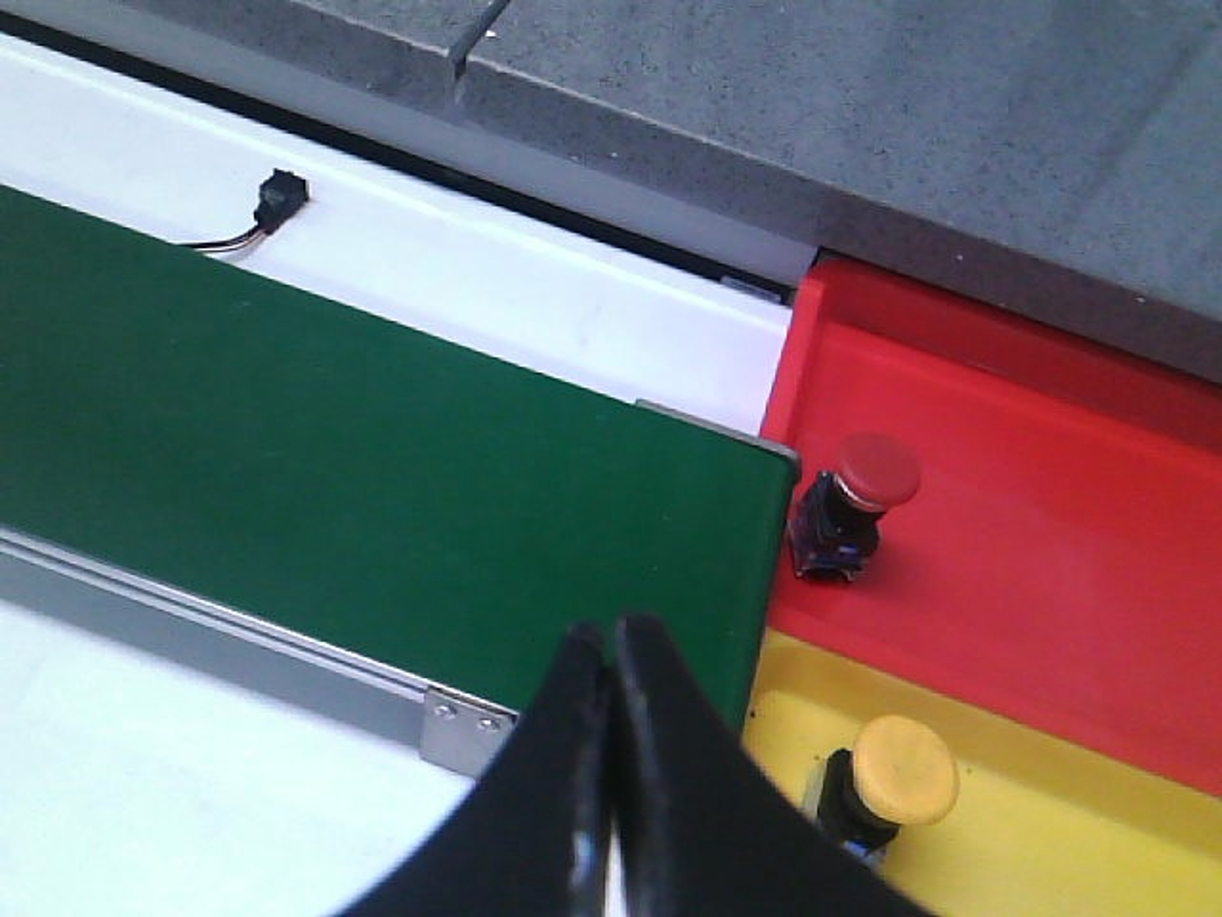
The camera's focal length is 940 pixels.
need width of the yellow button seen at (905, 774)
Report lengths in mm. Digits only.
37
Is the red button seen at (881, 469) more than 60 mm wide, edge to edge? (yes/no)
No
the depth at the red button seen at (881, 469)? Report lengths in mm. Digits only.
406
